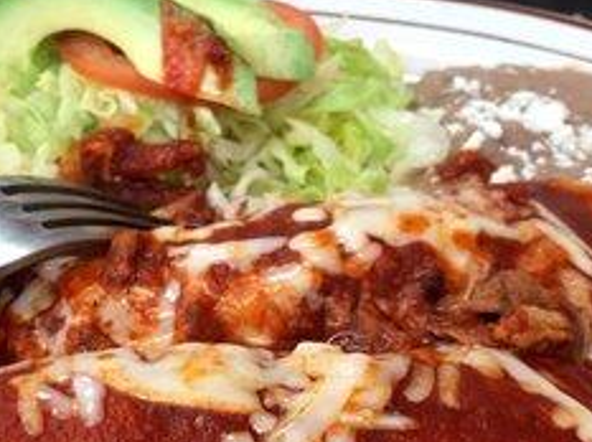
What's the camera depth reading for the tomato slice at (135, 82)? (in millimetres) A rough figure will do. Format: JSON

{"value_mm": 470}

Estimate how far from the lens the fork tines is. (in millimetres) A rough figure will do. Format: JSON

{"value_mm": 422}

